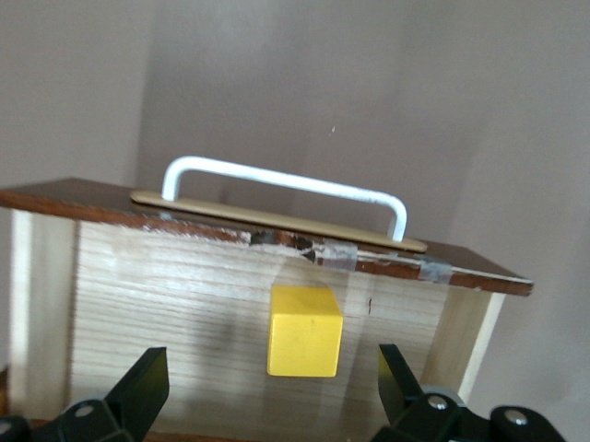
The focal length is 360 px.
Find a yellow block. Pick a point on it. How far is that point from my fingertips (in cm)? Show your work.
Where the fingertips would meet: at (273, 352), depth ≈ 16.4 cm
Yellow block: at (306, 317), depth ≈ 23.5 cm
Forward = object depth − fingertip depth = 23.5 − 16.4 = 7.1 cm
Right of the fingertips ≈ 1.7 cm
Down from the fingertips ≈ 0.3 cm
Distance = √(forward² + right² + down²) = √(7.1² + 1.7² + 0.3²) = 7.3 cm
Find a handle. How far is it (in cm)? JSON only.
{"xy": [181, 165], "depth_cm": 22.7}
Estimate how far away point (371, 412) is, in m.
0.323
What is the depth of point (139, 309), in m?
0.280
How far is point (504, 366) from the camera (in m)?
0.474
